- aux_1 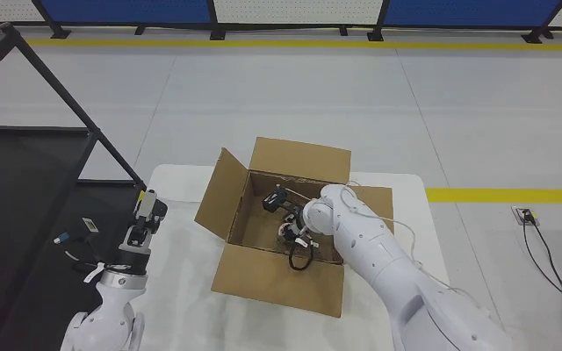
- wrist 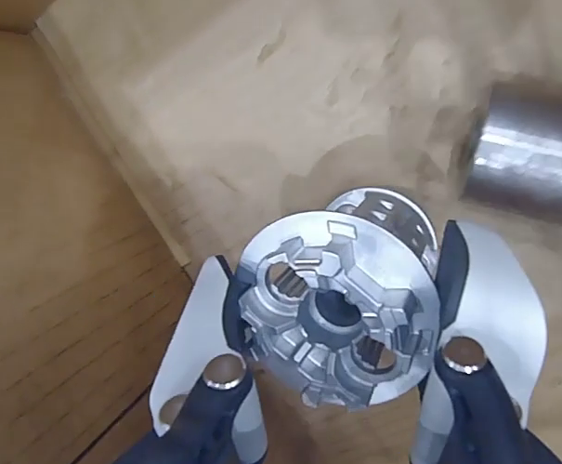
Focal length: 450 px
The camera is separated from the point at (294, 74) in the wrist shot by 0.167 meters.
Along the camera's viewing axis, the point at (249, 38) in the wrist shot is 0.169 meters out.
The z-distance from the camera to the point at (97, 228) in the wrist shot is 0.184 meters.
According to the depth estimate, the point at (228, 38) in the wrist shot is 0.172 meters from the camera.
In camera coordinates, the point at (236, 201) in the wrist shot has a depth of 0.192 meters.
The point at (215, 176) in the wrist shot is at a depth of 0.192 meters.
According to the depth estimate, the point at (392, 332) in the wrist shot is 0.104 meters from the camera.
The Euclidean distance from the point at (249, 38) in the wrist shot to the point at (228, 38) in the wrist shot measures 0.008 meters.
